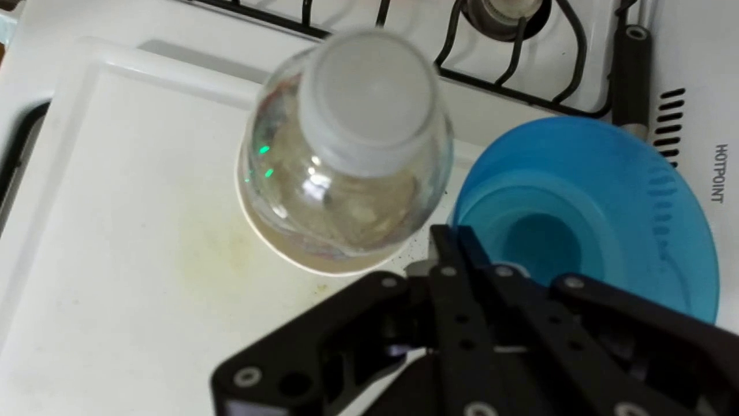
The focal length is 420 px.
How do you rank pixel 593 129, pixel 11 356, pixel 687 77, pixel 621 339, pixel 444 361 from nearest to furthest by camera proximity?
pixel 444 361 < pixel 621 339 < pixel 593 129 < pixel 11 356 < pixel 687 77

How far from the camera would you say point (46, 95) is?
0.306 metres

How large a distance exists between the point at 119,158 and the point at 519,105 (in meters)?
0.319

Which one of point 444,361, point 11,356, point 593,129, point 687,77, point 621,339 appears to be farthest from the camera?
point 687,77

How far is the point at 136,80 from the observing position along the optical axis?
0.922 feet

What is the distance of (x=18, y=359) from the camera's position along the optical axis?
0.809 feet

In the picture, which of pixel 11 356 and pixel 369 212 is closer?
pixel 369 212

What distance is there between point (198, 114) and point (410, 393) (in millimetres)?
257

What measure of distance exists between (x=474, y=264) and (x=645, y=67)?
353 millimetres

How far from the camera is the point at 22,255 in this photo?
254 millimetres

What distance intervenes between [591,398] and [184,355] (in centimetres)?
25.0

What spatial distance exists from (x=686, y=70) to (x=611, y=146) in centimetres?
24.5

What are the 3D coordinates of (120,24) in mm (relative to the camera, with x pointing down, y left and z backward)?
(-141, 191, -322)

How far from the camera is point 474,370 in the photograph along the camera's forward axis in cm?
7.9

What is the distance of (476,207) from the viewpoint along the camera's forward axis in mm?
208

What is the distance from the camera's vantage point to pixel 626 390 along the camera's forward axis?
73 millimetres

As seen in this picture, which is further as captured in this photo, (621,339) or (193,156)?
(193,156)

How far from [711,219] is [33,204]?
1.511ft

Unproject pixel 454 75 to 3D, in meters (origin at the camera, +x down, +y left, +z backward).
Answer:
(-0.118, -0.072, -0.373)

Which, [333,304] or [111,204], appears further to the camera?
[111,204]

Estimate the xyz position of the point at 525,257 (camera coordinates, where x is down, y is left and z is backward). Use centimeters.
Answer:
(2.4, -7.7, -21.3)

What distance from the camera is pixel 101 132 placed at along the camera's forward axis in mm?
272

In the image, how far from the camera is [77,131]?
27.0 centimetres
